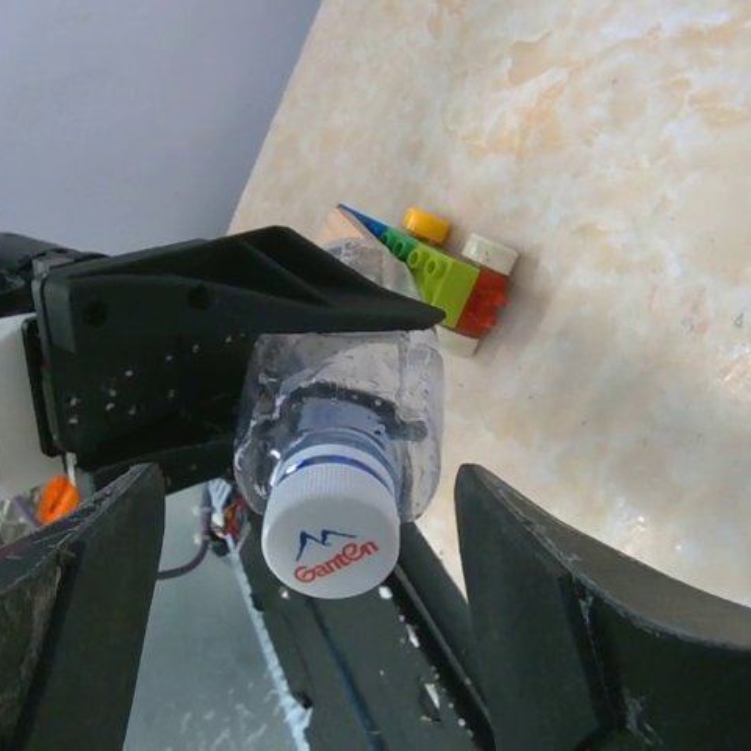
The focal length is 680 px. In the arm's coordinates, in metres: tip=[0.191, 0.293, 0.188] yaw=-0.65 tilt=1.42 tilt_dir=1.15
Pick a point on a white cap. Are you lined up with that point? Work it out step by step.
White cap: pixel (329, 537)
Where the gripper would land if lowered vertically: (389, 489)
Offset right in the picture ≈ -0.005 m
Offset up in the picture ≈ -0.012 m
Picture right, in the arm's axes = (cos(yaw), sin(yaw)) = (cos(-0.65), sin(-0.65)) = (0.796, -0.605)
Picture up, in the arm's axes = (-sin(yaw), cos(yaw)) = (0.605, 0.796)
Move = offset right · picture right + offset up · picture up = -0.005 · (0.796, -0.605) + (-0.012) · (0.605, 0.796) = (-0.011, -0.007) m
Goal = tip + move = (0.191, 0.293) + (-0.011, -0.007) = (0.180, 0.286) m
Distance to move = √((-0.011)² + (-0.007)²) = 0.013 m
Lined up (within 0.02 m)? 0.013 < 0.02, so yes
